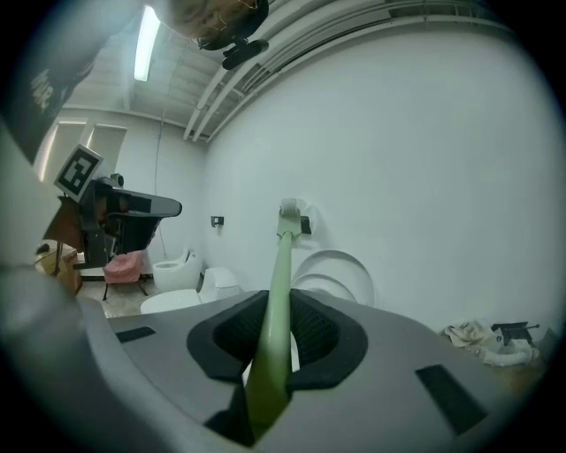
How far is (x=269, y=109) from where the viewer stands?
104.7 centimetres

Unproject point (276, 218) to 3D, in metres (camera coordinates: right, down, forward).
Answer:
(-0.043, -0.034, 0.929)

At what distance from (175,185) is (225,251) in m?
1.618

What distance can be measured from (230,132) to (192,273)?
6.432ft

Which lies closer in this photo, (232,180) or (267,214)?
(267,214)

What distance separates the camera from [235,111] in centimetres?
143.9

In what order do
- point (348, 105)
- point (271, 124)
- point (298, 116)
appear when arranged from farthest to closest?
point (271, 124) > point (298, 116) > point (348, 105)

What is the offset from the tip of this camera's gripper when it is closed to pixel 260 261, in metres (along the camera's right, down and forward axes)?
(-0.168, 0.246, 0.923)

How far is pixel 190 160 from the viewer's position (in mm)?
2049

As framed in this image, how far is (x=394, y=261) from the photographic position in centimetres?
45.7

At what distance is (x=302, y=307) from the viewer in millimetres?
85

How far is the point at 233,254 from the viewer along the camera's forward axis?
52.16 inches

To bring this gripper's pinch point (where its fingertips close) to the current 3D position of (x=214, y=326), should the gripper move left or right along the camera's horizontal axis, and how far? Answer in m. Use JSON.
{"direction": "left", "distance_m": 0.027}

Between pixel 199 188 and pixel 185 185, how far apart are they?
26.0 centimetres

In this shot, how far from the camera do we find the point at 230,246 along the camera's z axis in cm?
136.0

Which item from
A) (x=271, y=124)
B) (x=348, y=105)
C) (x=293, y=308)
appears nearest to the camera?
(x=293, y=308)

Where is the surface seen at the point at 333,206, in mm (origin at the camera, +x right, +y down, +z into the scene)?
(263, -88, 655)

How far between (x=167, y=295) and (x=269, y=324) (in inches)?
48.30

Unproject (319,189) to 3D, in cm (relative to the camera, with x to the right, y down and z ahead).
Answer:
(20.6, -18.8, 71.3)

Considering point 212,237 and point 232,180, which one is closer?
point 232,180

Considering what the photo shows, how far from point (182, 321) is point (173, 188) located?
104.89 inches

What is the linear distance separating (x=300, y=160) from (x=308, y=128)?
233 millimetres

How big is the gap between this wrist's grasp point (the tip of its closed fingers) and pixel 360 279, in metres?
0.426

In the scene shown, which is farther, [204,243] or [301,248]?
[204,243]

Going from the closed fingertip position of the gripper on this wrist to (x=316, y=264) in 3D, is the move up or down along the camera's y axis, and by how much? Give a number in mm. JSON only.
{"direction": "down", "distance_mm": 115}

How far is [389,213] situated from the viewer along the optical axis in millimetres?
481

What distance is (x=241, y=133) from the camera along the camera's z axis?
1.342m
